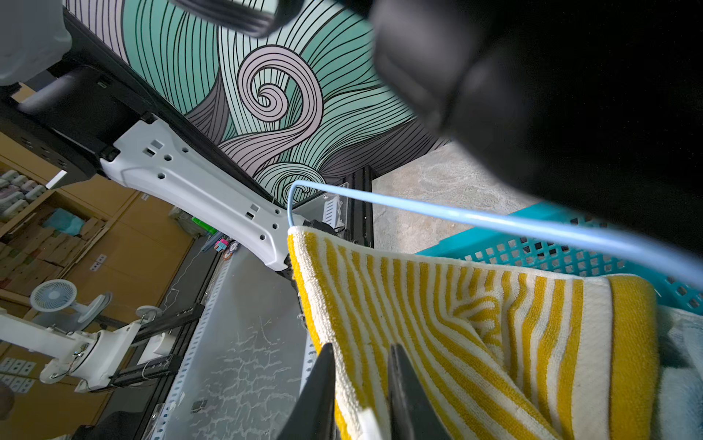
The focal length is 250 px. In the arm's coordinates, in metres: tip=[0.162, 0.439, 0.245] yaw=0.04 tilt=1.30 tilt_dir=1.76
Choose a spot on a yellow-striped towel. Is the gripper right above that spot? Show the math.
Yellow-striped towel: at (531, 347)
Going straight down, the gripper lands at: (359, 358)
Gap right in the image ≈ 0.071 m
Gap up in the image ≈ 0.043 m
Image right, in the arm's axes = (cos(yaw), sin(yaw)) = (cos(0.04), sin(0.04)) = (0.999, 0.040)
Image up, in the arm's axes = (-sin(yaw), cos(yaw)) = (-0.040, 0.999)
Move = gap right × image right + gap up × image up = 0.071 × (0.999, 0.040) + 0.043 × (-0.040, 0.999) = (0.069, 0.046) m
Goal = tip + move = (0.162, 0.439) + (0.069, 0.046) = (0.231, 0.485) m
Distance to move = √(0.069² + 0.046²) = 0.083 m
Lined up (within 0.02 m)? 0.083 ≥ 0.02, so no
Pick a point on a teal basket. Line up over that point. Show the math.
Teal basket: at (477, 245)
Going straight down, the gripper lands at: (359, 358)
Gap right in the image ≈ 0.061 m
Gap up in the image ≈ 0.128 m
Image right, in the arm's axes = (cos(yaw), sin(yaw)) = (cos(0.04), sin(0.04)) = (0.999, 0.040)
Image up, in the arm's axes = (-sin(yaw), cos(yaw)) = (-0.040, 0.999)
Move = gap right × image right + gap up × image up = 0.061 × (0.999, 0.040) + 0.128 × (-0.040, 0.999) = (0.056, 0.130) m
Goal = tip + move = (0.162, 0.439) + (0.056, 0.130) = (0.218, 0.569) m
Distance to move = √(0.056² + 0.130²) = 0.142 m
Lined up before the move (within 0.02 m)? 0.142 ≥ 0.02, so no
